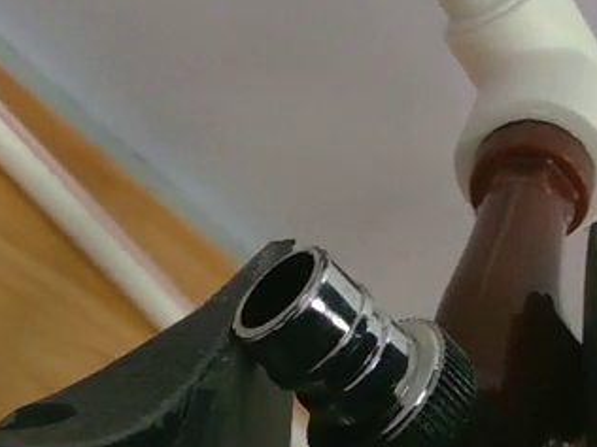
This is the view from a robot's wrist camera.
Prompt: Please tell me whether point (x=582, y=378) or point (x=403, y=74) is farther from the camera.
Response: point (x=403, y=74)

Prompt: Judging by depth only, is point (x=376, y=444) nearer to the viewer than point (x=550, y=89)?
Response: yep

Prompt: Which object, point (x=119, y=55) or point (x=286, y=304), has more distance to the camera?
Response: point (x=119, y=55)

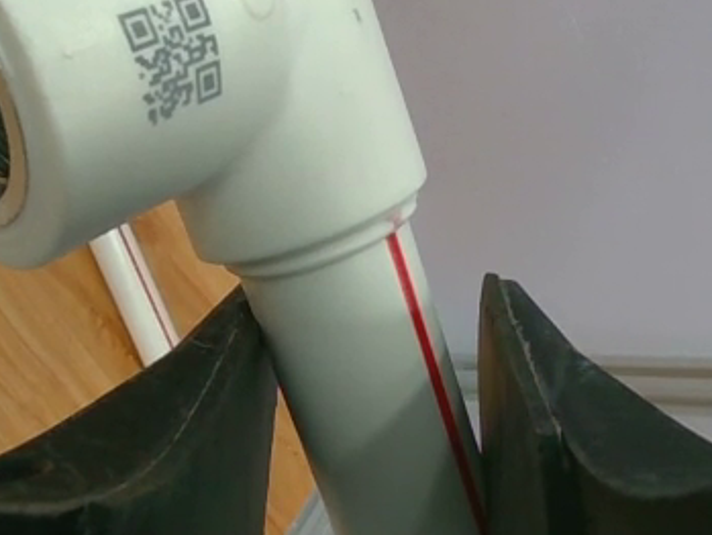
Prompt: Judging by depth only, is point (x=492, y=497) nearer to the viewer than point (x=441, y=90)?
Response: yep

Prompt: Which object, point (x=103, y=143) or point (x=121, y=352), has more distance to the camera?
Response: point (x=121, y=352)

